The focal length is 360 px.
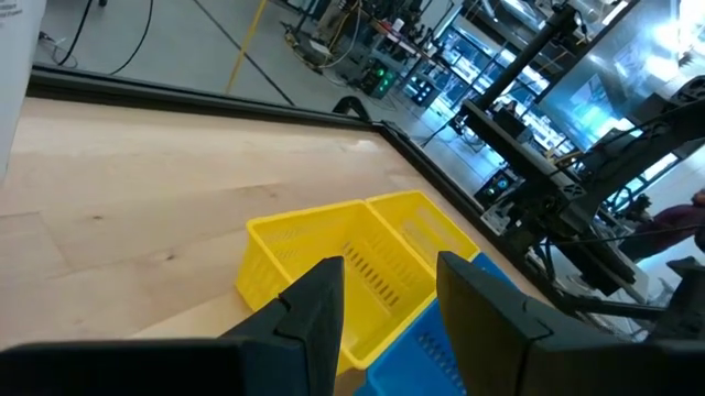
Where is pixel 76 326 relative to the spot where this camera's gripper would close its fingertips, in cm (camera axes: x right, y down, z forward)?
(-14.9, 4.3, 6.6)

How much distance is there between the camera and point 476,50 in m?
3.596

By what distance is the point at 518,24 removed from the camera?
11.191ft

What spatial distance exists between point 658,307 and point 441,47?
141.94 inches

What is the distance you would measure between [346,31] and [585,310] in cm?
383.0

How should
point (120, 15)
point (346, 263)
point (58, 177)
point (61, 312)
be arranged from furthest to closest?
point (120, 15) > point (346, 263) > point (58, 177) > point (61, 312)

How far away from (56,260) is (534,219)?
0.696 meters

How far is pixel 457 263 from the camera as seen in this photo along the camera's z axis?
0.315 feet

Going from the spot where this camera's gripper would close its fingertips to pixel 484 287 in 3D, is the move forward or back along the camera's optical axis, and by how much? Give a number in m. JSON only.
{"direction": "back", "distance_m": 0.030}

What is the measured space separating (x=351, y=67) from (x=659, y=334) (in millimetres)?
3936

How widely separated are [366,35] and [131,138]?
3.924 m

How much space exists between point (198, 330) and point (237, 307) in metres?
0.032

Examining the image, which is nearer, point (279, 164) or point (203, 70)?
point (279, 164)

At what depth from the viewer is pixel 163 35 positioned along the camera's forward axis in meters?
2.337

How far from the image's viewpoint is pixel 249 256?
228mm

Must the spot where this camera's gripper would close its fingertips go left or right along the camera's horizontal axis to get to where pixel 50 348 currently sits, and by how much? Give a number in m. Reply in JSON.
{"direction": "left", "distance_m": 0.041}

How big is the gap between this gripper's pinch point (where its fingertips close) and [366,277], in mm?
241

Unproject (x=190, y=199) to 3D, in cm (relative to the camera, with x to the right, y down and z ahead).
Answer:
(-13.4, -0.1, 28.7)

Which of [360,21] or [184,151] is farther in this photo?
[360,21]

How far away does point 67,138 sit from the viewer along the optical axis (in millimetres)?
256

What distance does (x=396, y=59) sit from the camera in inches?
151.53

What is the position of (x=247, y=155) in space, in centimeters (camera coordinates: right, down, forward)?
(-11.8, -5.0, 38.8)

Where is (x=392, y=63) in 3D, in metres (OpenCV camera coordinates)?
(0.401, -1.501, 3.860)

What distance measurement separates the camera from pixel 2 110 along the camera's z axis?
11.8 centimetres

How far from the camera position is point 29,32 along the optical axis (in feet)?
0.371

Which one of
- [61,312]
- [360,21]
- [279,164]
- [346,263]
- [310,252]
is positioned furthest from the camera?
[360,21]

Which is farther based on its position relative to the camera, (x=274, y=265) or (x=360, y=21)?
(x=360, y=21)
